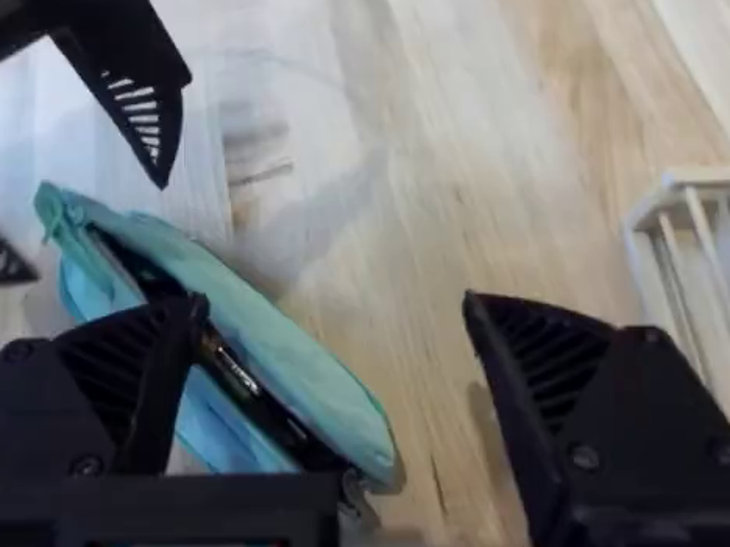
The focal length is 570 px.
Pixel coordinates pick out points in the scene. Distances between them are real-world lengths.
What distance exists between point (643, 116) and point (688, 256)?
11.4cm

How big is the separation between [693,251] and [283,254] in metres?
0.237

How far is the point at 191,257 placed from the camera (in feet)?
0.877

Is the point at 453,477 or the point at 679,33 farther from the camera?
the point at 679,33

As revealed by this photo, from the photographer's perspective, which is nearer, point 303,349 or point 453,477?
point 303,349

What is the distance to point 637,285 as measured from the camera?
13.66 inches

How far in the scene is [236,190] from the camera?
1.250 feet

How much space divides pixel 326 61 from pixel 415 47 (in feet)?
0.217

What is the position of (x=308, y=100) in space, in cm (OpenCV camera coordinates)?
(-4.1, -12.4, 40.6)

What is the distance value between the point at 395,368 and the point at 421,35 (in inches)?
9.91

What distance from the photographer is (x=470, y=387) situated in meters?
0.329

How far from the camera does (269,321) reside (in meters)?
0.257

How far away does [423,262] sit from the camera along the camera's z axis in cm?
35.7

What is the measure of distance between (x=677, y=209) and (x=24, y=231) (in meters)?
0.407

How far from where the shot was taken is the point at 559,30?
1.388ft

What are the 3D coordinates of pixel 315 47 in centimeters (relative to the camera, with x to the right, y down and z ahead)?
(-3.7, -17.0, 42.5)

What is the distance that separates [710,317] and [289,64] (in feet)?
1.039

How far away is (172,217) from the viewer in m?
0.375

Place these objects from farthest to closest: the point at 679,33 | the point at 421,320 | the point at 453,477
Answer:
the point at 679,33
the point at 421,320
the point at 453,477

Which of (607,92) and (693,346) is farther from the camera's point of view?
(607,92)

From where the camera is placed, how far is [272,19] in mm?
438

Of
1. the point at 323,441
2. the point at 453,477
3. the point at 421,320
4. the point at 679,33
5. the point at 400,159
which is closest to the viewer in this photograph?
the point at 323,441

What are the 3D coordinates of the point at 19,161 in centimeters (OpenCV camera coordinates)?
(-25.1, -8.2, 39.9)
